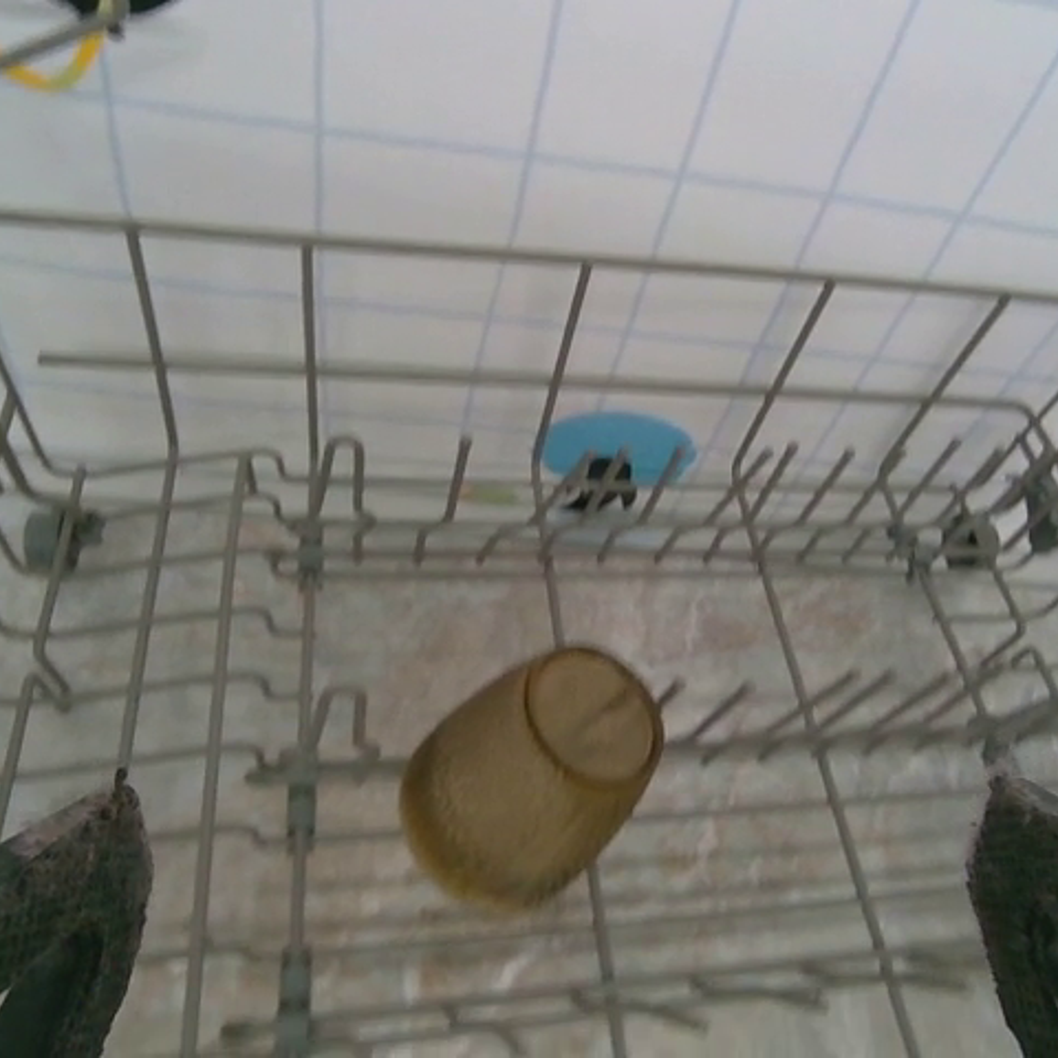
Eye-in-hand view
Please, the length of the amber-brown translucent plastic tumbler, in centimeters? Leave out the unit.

9.6

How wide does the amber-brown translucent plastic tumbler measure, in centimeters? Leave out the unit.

6.3

